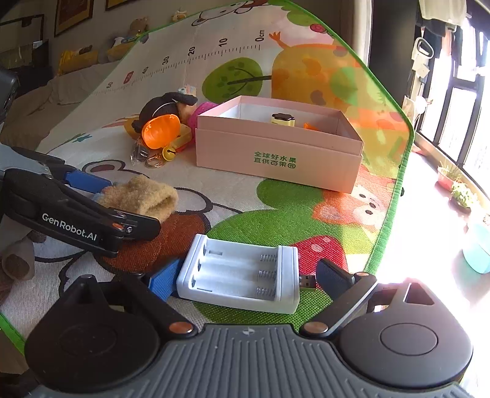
The estimated depth of the white battery charger from the camera is 0.13 meters.
The camera's distance to the pink cardboard box comes out to 0.25 meters.
Taking its longest dimension, the white battery charger measures about 0.07 meters.
